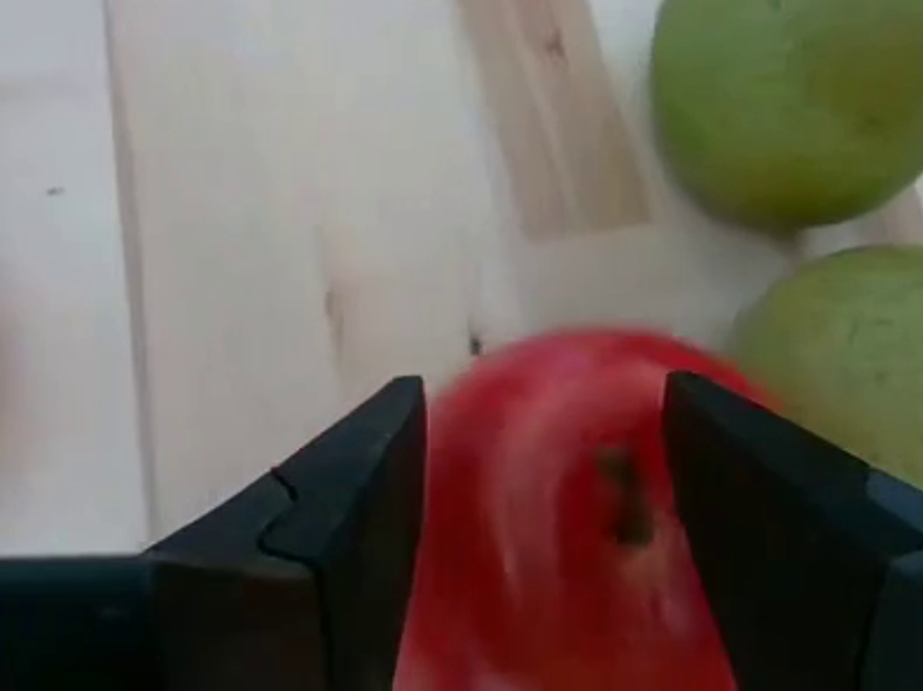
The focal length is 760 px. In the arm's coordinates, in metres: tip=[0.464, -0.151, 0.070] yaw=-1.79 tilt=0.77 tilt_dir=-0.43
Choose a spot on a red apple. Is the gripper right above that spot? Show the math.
Red apple: at (573, 517)
Going straight down, the gripper lands at: (528, 423)
Error right in the picture ≈ 0.006 m
Error up in the picture ≈ -0.014 m
Picture right, in the arm's axes = (cos(yaw), sin(yaw)) = (cos(-1.79), sin(-1.79)) = (-0.217, -0.976)
Picture up, in the arm's axes = (-sin(yaw), cos(yaw)) = (0.976, -0.217)
Move = error right * picture right + error up * picture up = 0.006 * (-0.217, -0.976) + (-0.014) * (0.976, -0.217) = (-0.015, -0.003) m
New position = tip + move = (0.464, -0.151) + (-0.015, -0.003) = (0.449, -0.154) m
Length of the move = sqrt((-0.015)^2 + (-0.003)^2) = 0.015 m
Lined up (within 0.02 m)? 0.015 < 0.02, so yes
